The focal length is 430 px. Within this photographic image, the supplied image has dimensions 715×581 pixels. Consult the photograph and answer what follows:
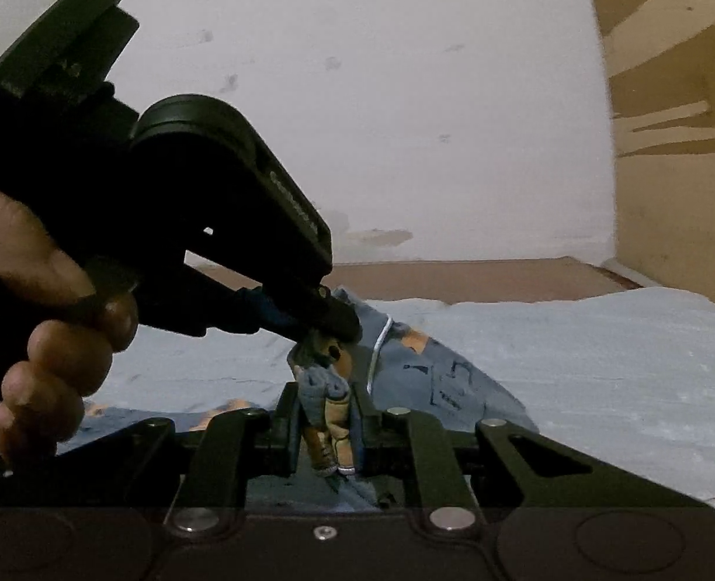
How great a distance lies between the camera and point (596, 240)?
135.8 centimetres

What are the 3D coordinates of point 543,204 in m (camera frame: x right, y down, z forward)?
(0.635, -0.287, 1.373)

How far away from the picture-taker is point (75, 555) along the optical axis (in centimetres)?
3.9

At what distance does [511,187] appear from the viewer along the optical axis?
138.6 centimetres

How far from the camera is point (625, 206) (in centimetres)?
122.6

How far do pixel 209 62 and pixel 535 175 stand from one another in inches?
50.36

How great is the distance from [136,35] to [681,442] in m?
2.110

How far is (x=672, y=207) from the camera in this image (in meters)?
0.914

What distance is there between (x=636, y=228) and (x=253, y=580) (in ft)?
4.722

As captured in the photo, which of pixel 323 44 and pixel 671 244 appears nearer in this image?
pixel 671 244

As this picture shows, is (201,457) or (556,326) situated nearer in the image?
(201,457)

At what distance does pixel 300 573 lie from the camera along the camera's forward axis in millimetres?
45

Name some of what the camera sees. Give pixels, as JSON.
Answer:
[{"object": "white drawstring", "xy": [382, 335]}]

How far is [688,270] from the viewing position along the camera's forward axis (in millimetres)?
846

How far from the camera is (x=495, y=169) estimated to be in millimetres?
1382

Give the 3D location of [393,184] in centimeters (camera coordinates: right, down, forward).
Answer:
(12.5, -36.0, 145.9)

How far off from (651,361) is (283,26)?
1560 mm

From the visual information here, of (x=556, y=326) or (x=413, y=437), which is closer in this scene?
(x=413, y=437)
